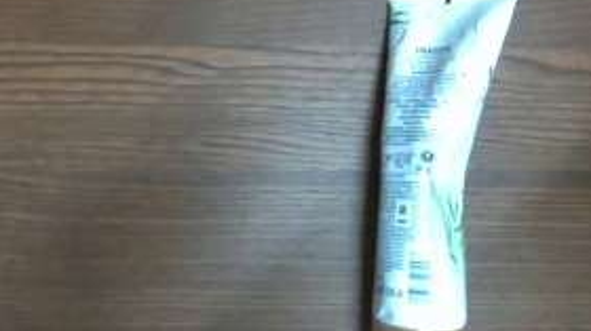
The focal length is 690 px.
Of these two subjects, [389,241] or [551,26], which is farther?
[551,26]

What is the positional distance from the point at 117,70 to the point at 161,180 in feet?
0.219

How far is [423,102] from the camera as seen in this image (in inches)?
14.06

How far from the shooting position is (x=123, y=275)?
0.381 metres

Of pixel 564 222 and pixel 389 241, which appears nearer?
pixel 389 241

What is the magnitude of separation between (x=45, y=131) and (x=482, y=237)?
0.253m

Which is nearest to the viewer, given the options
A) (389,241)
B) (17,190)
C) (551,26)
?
(389,241)

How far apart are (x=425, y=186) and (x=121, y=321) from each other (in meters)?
0.179

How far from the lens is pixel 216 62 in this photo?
389 mm

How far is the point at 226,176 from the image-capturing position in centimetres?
38.7

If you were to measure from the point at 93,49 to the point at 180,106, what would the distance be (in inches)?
2.30

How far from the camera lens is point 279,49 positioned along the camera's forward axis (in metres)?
0.392

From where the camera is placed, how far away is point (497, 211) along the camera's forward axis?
39.6 cm

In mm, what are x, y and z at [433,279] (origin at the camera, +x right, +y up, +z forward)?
(68, -56, 342)

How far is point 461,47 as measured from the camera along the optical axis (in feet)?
1.173

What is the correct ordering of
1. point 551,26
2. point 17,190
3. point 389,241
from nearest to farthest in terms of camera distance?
point 389,241 < point 17,190 < point 551,26

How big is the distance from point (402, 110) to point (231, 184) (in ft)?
0.340

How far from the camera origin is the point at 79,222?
14.99 inches

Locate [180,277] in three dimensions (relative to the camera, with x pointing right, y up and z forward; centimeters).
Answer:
(-6.3, -6.1, 38.4)

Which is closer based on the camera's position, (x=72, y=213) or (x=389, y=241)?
(x=389, y=241)

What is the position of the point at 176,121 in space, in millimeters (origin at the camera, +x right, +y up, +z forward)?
(-67, 25, 387)

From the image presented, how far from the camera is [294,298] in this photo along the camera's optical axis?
387mm

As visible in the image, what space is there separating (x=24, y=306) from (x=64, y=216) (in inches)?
2.06
